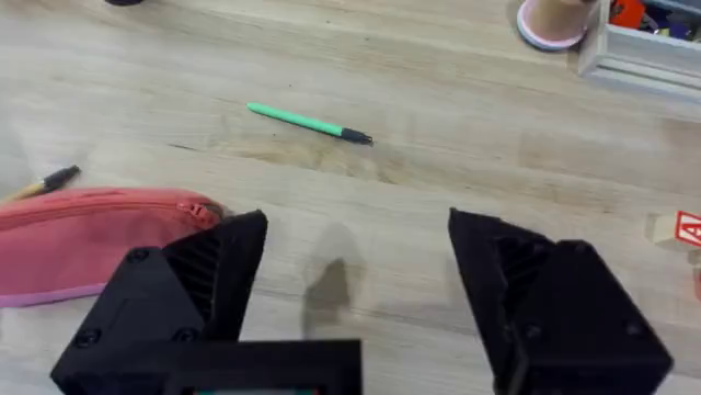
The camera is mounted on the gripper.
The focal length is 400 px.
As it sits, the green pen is 1.5 cm tall.
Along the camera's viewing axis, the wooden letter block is 38.5 cm out.
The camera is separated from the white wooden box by 45.7 cm.
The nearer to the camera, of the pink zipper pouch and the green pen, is the pink zipper pouch.
